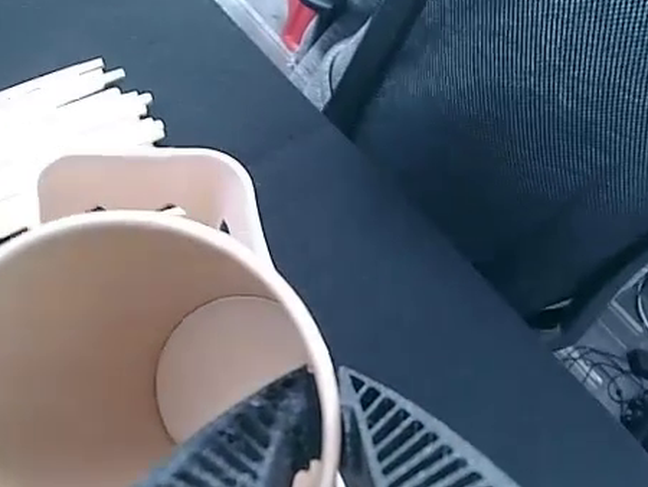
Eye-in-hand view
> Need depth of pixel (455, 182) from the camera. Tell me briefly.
Somewhere near 65.4 cm.
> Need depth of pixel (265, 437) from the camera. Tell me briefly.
Somewhere near 10.7 cm.
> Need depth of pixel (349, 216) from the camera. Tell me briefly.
Somewhere near 45.8 cm.
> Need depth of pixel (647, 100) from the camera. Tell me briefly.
Somewhere near 51.2 cm.
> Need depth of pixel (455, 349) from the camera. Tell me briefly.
Somewhere near 42.6 cm.
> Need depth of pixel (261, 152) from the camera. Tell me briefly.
Somewhere near 46.4 cm.
